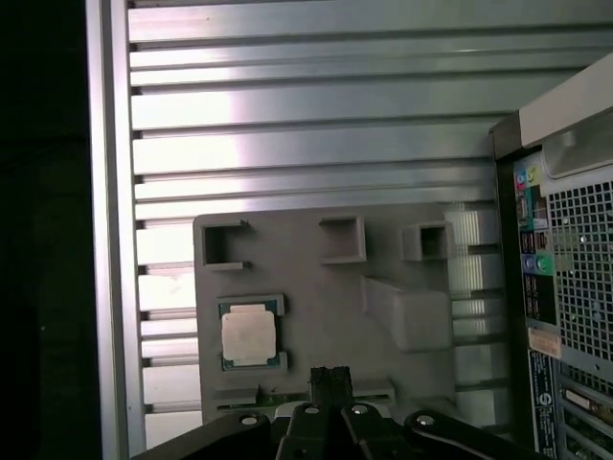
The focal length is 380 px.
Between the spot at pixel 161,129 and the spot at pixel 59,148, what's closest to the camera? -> the spot at pixel 161,129
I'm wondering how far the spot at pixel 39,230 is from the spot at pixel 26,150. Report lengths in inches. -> about 9.8 inches
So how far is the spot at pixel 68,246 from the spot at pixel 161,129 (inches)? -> about 40.3 inches
